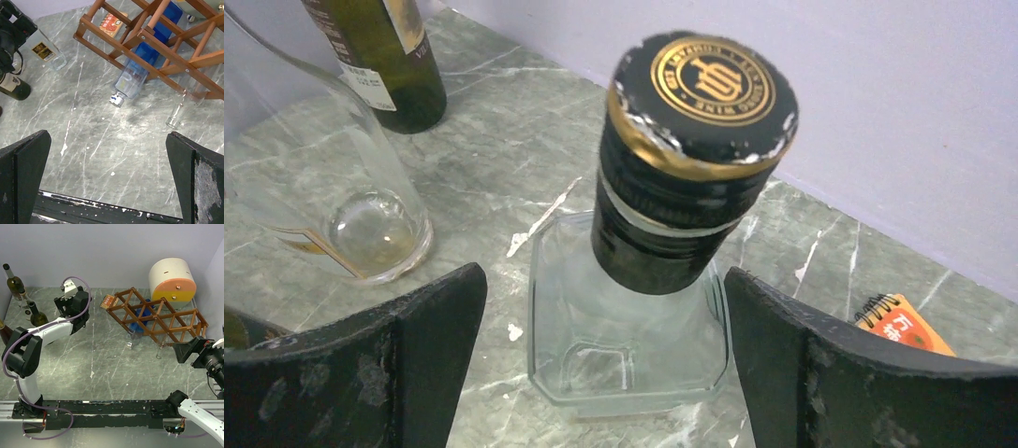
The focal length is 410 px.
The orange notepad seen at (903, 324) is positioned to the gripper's right.
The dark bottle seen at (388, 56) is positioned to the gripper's left.
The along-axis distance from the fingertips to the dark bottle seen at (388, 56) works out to 22.5 centimeters.
